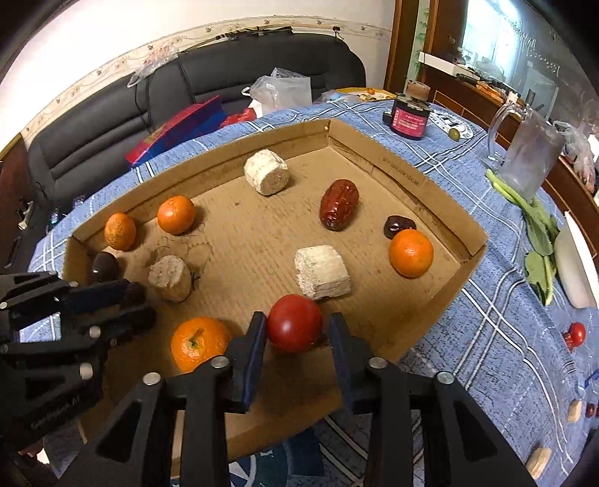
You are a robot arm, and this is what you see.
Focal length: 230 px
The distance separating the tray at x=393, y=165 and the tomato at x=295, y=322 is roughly 6.4 inches.
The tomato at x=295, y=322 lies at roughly 4.3 inches from the camera.
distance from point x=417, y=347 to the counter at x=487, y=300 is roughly 3.4 inches
